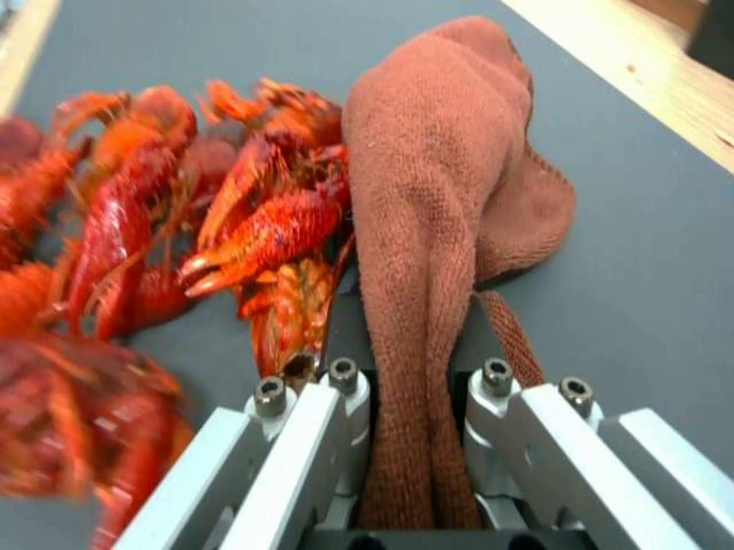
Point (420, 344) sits 4.0 inches from the camera.
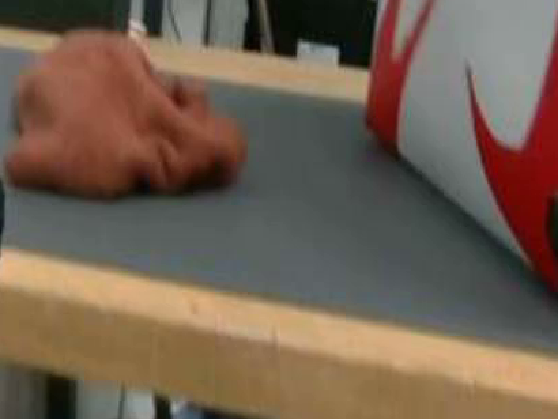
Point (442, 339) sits 9.2 inches from the camera.
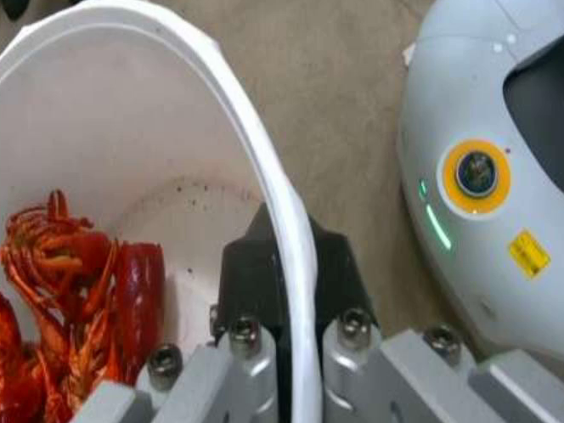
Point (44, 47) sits 7.7 inches from the camera.
